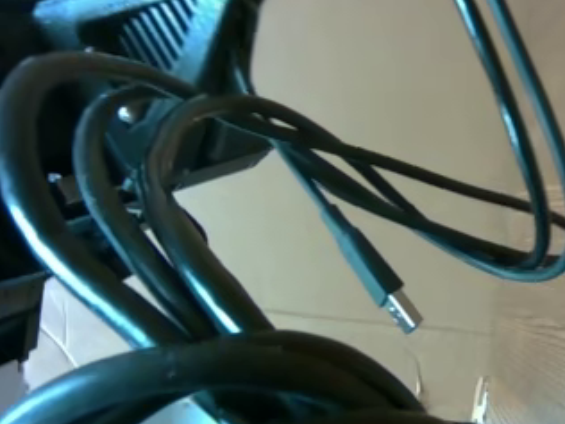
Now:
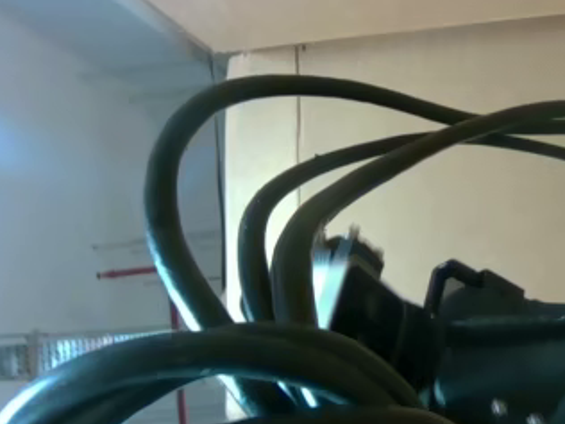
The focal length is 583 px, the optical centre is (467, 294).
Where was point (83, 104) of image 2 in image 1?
out of view
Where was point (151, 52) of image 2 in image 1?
out of view
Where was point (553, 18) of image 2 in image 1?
out of view
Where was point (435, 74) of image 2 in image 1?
out of view
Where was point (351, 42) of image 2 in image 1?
out of view
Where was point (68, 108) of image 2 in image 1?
out of view
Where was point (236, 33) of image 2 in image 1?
out of view
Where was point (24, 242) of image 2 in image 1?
out of view
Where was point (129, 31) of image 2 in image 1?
out of view
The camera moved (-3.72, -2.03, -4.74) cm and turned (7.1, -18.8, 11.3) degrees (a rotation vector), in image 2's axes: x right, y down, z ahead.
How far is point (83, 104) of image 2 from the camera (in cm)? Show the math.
Same point in image 1: out of view, so can't triangulate
Depth ~ 343.9 cm
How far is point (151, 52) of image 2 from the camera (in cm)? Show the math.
Same point in image 1: out of view, so can't triangulate
Depth ~ 356.4 cm
